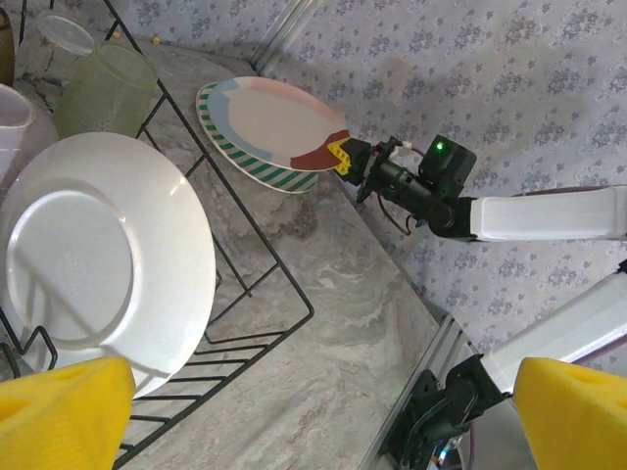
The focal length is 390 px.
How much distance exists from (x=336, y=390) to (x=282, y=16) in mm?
772

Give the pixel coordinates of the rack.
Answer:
(311, 311)

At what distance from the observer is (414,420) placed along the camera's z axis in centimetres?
53.6

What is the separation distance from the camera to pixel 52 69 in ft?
1.333

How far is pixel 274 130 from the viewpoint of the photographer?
637 millimetres

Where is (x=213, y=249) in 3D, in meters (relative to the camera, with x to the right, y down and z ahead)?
(-0.071, 0.009, 0.259)

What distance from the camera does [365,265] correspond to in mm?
718

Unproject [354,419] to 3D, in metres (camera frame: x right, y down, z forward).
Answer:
(0.046, 0.237, 0.493)

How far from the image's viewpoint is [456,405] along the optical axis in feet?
1.641

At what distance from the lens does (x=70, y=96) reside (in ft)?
1.203

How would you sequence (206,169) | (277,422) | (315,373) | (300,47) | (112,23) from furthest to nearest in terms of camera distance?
(300,47) → (112,23) → (206,169) → (315,373) → (277,422)

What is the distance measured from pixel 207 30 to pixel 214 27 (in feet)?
0.050

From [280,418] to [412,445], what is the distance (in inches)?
8.13

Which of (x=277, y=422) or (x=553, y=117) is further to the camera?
(x=553, y=117)

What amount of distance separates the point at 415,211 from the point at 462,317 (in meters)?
0.358

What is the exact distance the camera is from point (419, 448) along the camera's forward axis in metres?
0.520

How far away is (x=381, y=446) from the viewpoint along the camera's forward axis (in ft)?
1.636

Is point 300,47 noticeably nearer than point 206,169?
No
